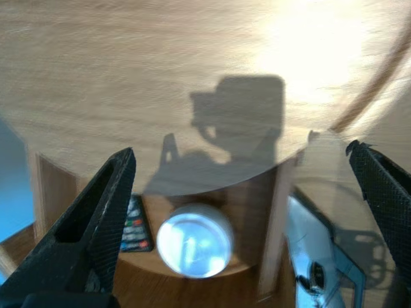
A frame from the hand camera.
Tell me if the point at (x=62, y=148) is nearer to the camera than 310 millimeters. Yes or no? Yes
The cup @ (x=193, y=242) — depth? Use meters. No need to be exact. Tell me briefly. In this image, the depth of the cup @ (x=193, y=242) is roughly 0.28 meters.
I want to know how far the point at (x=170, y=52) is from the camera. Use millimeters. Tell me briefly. The depth of the point at (x=170, y=52) is 204 millimeters.
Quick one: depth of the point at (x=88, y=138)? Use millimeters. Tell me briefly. The point at (x=88, y=138) has a depth from the camera of 233 millimeters.
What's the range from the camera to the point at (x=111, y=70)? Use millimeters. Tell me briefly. The point at (x=111, y=70) has a depth from the camera of 215 millimeters.
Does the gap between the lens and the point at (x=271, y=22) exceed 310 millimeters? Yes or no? No
